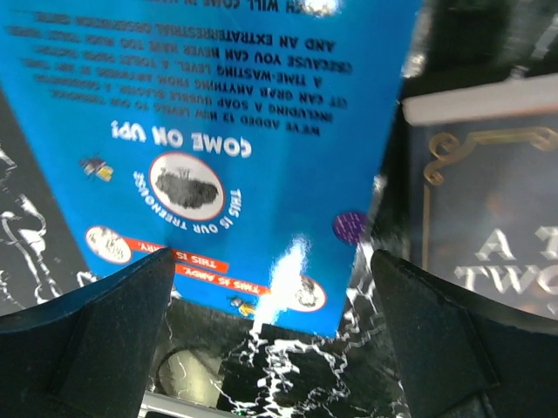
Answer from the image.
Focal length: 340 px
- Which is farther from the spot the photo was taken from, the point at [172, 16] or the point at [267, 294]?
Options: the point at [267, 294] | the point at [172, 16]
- the point at [267, 294]
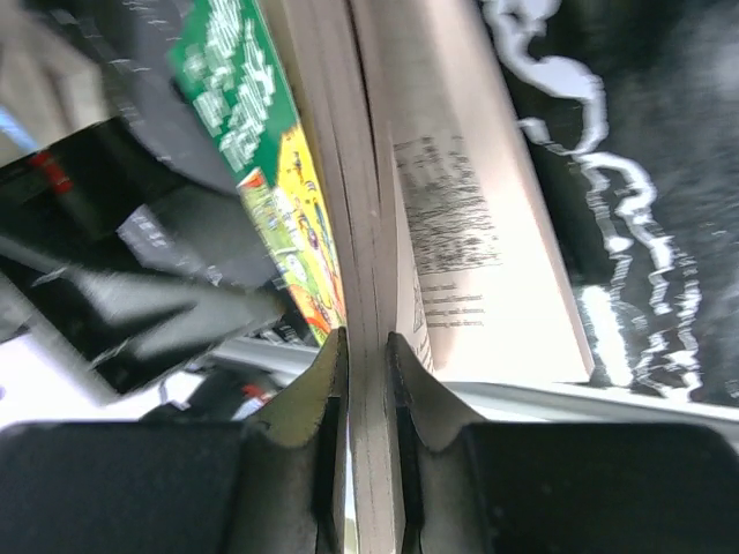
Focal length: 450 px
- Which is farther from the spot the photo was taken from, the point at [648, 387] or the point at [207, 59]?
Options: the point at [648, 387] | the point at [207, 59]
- the point at [648, 387]
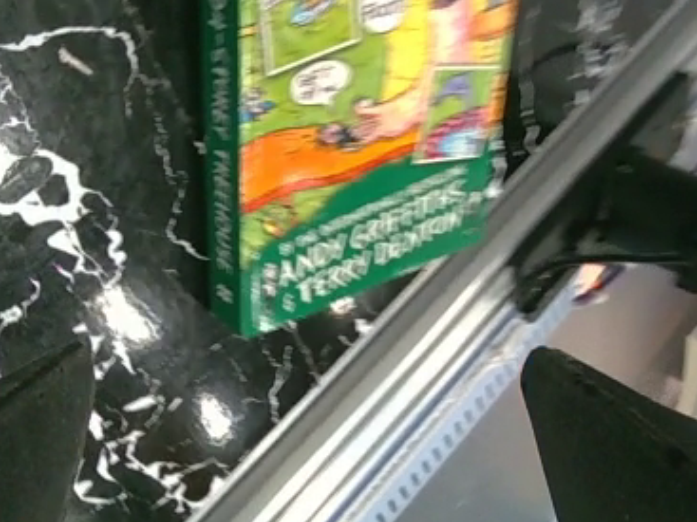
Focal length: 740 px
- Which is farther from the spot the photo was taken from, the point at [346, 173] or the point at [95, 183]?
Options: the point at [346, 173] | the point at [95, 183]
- the point at [346, 173]
